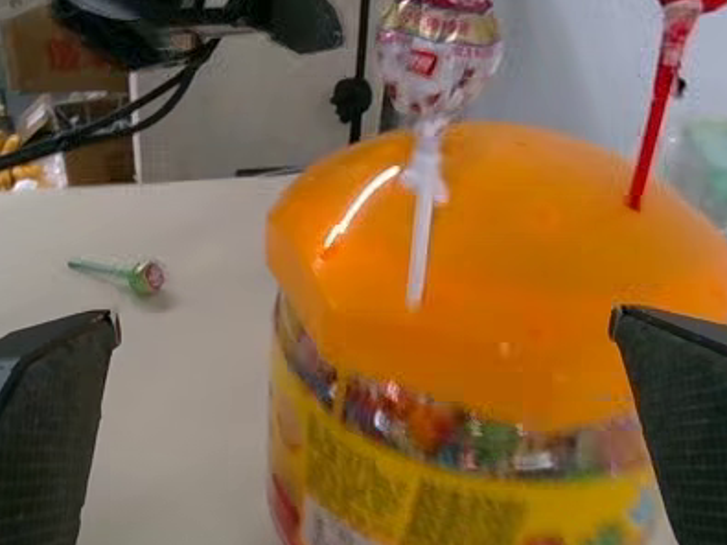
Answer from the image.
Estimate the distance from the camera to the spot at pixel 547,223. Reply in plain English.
195 millimeters, roughly.

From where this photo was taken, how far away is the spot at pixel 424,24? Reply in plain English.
It's roughly 153 millimeters from the lens.

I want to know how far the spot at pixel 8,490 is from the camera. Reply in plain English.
I'd estimate 65 millimeters.

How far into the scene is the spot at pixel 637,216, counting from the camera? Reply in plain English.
It's 203 millimeters away.

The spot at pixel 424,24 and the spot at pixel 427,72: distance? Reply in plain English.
10 millimeters

